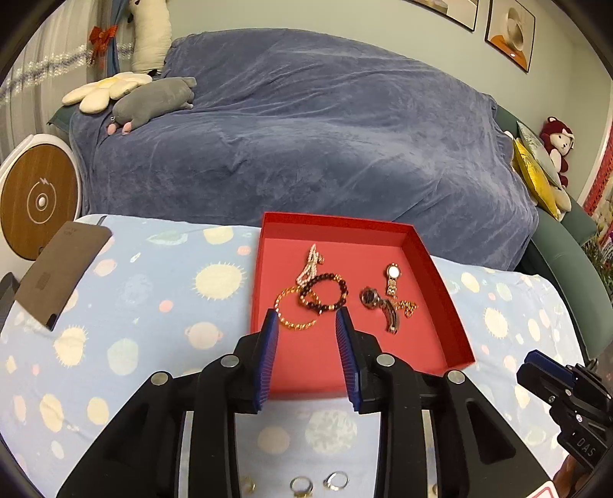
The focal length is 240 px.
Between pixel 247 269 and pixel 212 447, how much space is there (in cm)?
28.0

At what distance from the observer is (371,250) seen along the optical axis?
0.374 m

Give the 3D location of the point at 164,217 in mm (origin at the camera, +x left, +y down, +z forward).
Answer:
(552, -156, 784)

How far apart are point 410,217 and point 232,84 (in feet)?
3.379

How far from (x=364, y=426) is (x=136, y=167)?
981 millimetres

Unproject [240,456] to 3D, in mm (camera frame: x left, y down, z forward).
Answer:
(62, 182, 153)

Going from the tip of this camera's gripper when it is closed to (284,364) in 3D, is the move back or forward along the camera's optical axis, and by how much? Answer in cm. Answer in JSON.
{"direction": "forward", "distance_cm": 10.0}

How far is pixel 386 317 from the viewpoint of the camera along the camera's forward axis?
0.289 m

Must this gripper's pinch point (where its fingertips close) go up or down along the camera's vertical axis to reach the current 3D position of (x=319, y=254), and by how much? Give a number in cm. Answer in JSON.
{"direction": "up", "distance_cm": 3.9}

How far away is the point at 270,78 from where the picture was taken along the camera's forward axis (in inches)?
33.81

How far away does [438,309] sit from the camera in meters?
0.281

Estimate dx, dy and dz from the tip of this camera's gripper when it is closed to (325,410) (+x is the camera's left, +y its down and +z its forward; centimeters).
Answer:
(-1.7, 11.6, 6.8)

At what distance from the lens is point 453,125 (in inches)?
37.10

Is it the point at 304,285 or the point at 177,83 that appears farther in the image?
the point at 177,83

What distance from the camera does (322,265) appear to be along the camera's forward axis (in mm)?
338

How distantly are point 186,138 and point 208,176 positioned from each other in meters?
0.165

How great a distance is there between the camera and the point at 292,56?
2.730 ft

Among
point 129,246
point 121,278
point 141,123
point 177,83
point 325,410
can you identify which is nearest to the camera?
point 325,410

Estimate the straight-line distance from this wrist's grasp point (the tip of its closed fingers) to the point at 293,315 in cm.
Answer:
14.9

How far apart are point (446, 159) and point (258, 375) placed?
3.554 feet

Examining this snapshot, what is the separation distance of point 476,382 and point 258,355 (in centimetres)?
31.3

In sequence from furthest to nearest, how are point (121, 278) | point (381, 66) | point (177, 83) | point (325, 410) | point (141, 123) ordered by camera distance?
point (381, 66) > point (177, 83) > point (141, 123) > point (121, 278) > point (325, 410)

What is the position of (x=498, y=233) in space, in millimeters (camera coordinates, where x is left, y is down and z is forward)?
(-829, -107, 787)

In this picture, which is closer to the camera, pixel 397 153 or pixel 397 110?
pixel 397 153

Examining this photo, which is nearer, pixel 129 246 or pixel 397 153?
pixel 129 246

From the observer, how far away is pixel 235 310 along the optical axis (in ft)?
0.876

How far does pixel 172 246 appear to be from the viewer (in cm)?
31.5
